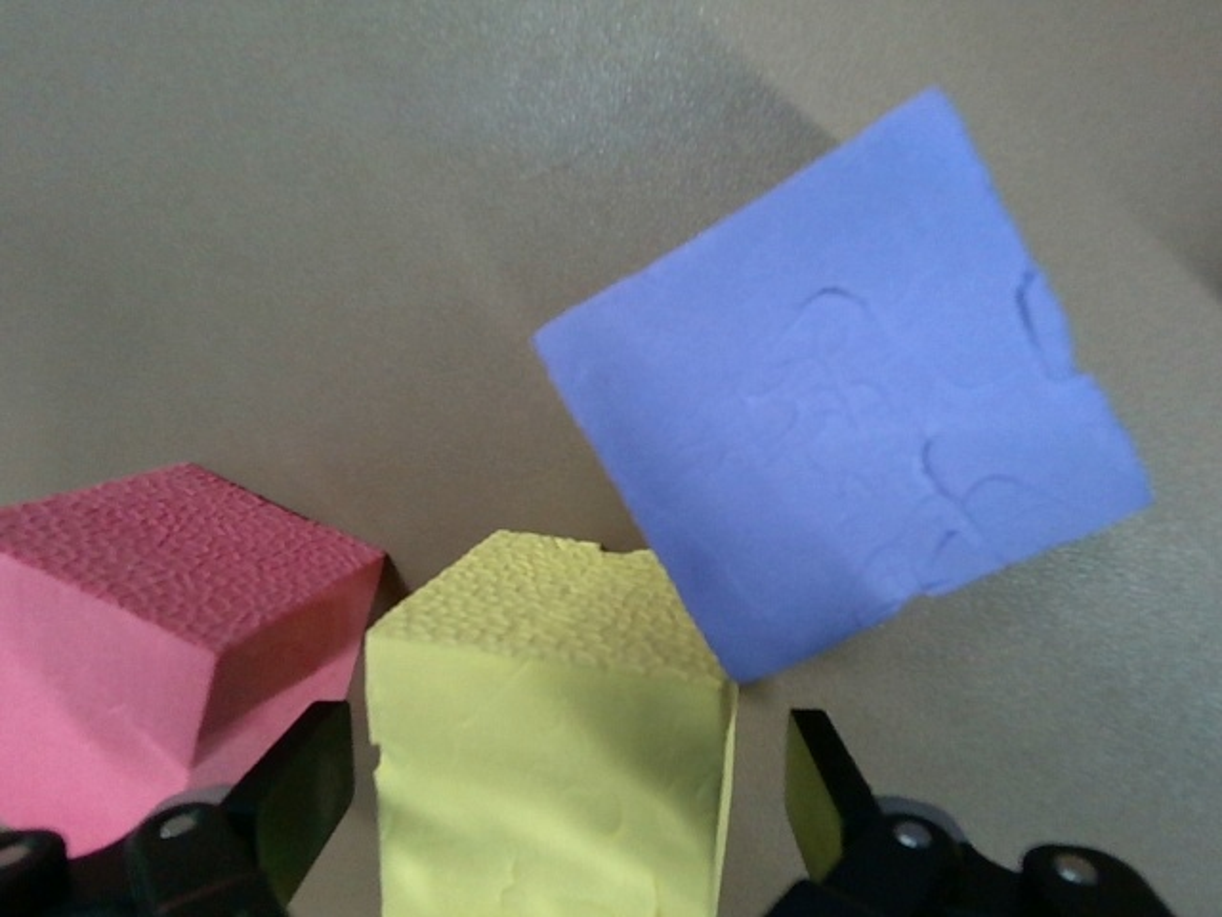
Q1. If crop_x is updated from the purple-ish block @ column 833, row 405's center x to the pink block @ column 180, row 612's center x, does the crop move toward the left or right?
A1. Left.

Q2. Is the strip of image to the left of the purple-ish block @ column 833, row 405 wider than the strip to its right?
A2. Yes.

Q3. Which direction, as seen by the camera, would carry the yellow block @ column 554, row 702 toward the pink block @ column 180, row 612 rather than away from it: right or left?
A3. Left.

